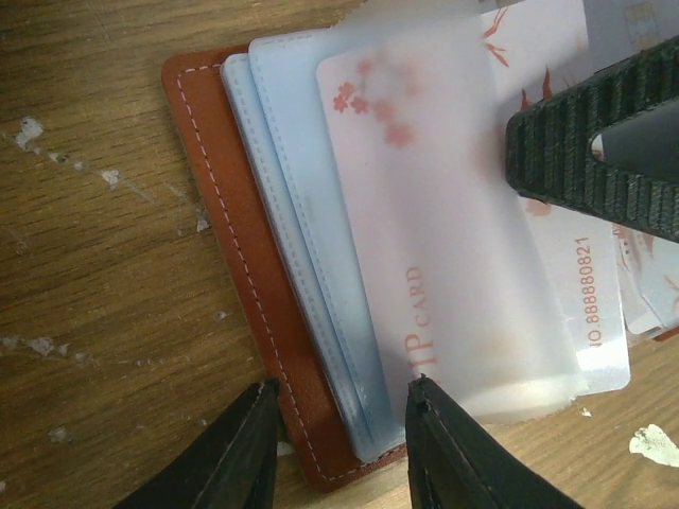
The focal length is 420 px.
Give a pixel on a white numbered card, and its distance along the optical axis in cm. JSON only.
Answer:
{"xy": [589, 292], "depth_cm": 9.3}

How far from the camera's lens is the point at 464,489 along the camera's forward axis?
0.060 meters

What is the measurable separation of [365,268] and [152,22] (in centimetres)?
7.3

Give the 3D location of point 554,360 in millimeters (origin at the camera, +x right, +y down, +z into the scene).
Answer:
(49, 23, 94)

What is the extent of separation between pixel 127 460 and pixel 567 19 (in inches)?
5.38

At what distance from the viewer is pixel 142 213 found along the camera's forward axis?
9.2 cm

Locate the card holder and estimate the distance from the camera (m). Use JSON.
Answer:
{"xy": [228, 212], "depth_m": 0.091}

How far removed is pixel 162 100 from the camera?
0.093 meters

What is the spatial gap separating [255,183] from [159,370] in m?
0.047

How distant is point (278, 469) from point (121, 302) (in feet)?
0.173

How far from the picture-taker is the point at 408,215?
0.299 ft

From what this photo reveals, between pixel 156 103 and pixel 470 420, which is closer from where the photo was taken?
pixel 470 420

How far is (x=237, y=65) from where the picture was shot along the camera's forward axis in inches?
3.36

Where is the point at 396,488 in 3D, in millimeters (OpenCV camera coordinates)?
(15, 58, 104)

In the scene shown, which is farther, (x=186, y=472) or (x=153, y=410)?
(x=153, y=410)

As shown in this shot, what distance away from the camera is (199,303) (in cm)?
9.4

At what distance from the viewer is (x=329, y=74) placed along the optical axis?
87 mm

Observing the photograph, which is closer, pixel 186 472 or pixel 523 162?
pixel 186 472

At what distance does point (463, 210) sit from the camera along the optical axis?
0.294ft
